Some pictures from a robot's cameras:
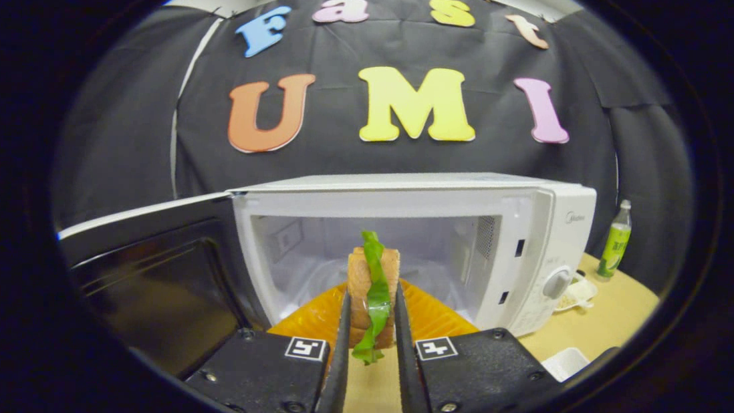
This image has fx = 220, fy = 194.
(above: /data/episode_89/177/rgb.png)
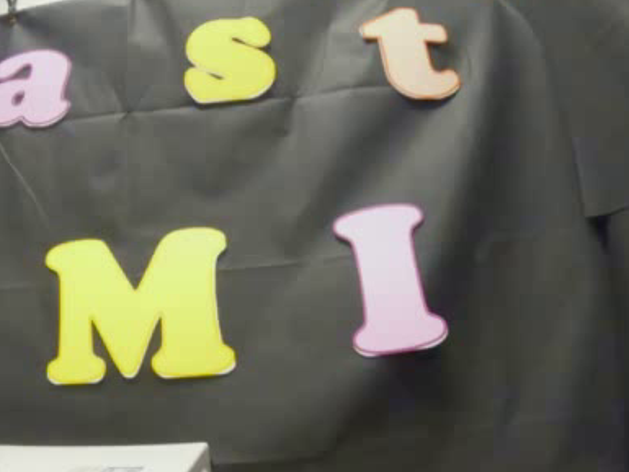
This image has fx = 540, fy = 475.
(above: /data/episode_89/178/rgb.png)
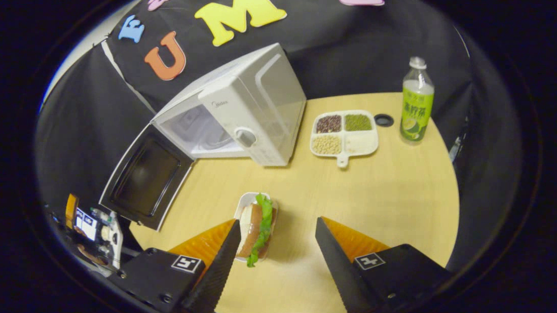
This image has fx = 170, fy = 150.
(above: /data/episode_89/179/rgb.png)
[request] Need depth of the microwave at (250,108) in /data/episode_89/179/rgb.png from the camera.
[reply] roughly 9.6in
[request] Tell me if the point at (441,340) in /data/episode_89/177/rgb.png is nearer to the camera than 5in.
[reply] yes
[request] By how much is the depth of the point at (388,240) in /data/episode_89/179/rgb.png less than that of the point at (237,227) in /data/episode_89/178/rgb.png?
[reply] 30.4in
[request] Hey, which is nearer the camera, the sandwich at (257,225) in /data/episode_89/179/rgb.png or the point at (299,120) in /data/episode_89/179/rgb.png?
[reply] the sandwich at (257,225) in /data/episode_89/179/rgb.png
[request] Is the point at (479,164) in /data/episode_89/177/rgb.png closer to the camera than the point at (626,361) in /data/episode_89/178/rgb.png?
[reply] yes
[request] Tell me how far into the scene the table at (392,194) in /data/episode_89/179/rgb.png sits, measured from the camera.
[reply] roughly 8.9in
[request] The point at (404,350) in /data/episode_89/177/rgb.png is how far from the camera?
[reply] roughly 2.7in
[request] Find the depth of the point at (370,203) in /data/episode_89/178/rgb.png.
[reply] roughly 38.0in
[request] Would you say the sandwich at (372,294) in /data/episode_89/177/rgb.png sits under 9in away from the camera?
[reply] yes
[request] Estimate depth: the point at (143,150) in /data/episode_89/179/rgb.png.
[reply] roughly 15.7in
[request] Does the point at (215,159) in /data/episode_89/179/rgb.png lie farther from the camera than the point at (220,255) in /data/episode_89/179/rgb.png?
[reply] yes
